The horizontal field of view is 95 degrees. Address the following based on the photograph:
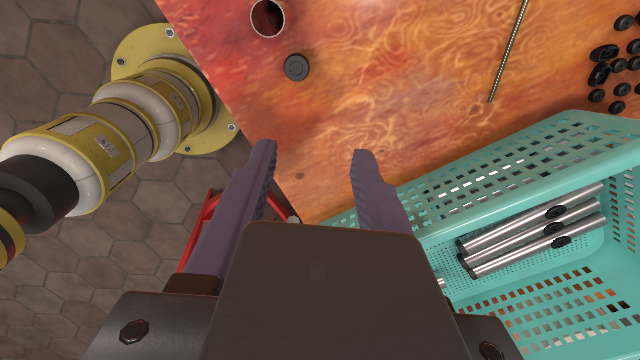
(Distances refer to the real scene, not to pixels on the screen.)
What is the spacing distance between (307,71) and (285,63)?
20 millimetres

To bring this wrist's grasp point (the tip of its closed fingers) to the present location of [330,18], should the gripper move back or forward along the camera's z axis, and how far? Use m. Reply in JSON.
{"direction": "forward", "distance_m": 0.087}

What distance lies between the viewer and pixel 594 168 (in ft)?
0.654

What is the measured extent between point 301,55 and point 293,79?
0.070ft

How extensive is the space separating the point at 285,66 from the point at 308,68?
20 millimetres

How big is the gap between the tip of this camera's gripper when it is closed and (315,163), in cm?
15.8

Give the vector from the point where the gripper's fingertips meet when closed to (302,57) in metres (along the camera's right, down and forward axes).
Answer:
(-0.012, -0.093, 0.086)

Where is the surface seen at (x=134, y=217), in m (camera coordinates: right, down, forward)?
(-0.788, 0.159, 1.252)

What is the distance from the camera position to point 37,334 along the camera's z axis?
1.655 metres

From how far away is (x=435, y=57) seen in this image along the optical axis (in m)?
0.272

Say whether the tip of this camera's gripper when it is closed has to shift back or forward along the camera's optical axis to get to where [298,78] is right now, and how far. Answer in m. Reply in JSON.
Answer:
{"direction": "forward", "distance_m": 0.095}

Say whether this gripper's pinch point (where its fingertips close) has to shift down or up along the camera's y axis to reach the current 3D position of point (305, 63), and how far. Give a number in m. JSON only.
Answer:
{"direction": "up", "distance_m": 0.089}

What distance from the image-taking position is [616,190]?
319mm

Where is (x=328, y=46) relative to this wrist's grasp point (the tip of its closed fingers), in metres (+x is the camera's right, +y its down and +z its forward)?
(0.011, -0.108, 0.098)

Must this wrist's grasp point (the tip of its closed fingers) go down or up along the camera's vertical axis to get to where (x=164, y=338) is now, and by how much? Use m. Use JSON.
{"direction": "down", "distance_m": 0.041}

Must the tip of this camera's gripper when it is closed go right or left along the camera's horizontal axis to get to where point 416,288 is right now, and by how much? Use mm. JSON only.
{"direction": "right", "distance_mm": 17}

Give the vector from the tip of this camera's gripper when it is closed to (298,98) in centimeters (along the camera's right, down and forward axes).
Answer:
(-1.8, -6.7, 12.1)

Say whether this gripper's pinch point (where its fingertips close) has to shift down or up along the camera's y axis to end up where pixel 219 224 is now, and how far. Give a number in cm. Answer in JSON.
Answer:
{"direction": "down", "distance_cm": 2.7}

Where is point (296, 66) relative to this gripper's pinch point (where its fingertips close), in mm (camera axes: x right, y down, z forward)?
(-17, -87, 90)

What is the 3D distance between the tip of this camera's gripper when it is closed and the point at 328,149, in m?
0.151
